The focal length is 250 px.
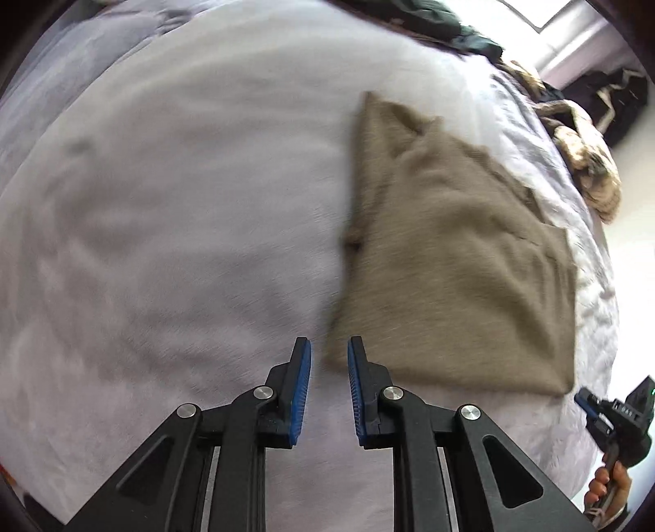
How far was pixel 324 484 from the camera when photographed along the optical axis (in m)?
0.14

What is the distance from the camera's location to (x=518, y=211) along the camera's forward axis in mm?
282

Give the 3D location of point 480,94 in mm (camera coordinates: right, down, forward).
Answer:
(321, -389, 352)

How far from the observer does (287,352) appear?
157 mm

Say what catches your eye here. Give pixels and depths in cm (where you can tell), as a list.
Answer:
- folded tan knit garment (455, 262): 21.5 cm
- pale lilac bedspread (176, 213): 15.2 cm
- patterned brown cloth (590, 160)

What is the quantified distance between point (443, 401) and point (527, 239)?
0.857 feet

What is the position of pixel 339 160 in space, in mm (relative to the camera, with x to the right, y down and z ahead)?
(9, -101, 200)

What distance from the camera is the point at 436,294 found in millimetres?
199

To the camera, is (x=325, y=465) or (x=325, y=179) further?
(x=325, y=179)

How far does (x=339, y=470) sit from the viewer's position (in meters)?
0.14

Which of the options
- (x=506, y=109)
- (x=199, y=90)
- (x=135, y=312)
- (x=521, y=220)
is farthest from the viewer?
(x=506, y=109)

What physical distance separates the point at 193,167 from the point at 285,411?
18.2 cm

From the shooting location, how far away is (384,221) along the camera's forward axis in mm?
197

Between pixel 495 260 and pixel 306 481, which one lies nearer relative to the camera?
pixel 306 481

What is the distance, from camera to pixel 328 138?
202mm

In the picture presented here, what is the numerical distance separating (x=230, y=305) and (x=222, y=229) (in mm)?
52

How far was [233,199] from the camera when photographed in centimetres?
16.7
